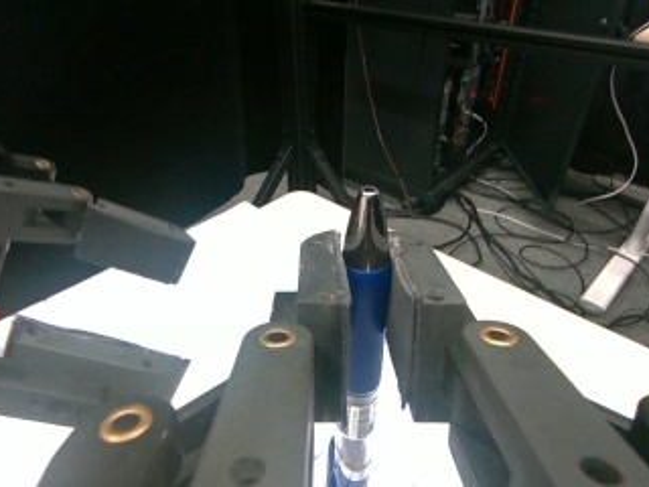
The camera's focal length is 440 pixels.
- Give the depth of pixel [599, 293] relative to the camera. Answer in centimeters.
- About 129.1 centimeters from the camera.
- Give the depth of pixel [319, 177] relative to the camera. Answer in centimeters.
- About 155.6 centimeters from the camera.
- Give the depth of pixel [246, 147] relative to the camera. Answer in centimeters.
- About 144.2 centimeters from the camera.
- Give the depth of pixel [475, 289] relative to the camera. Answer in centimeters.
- About 44.3 centimeters from the camera.
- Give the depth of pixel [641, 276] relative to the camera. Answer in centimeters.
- About 139.1 centimeters from the camera.
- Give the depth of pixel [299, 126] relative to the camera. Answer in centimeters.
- About 143.1 centimeters from the camera.
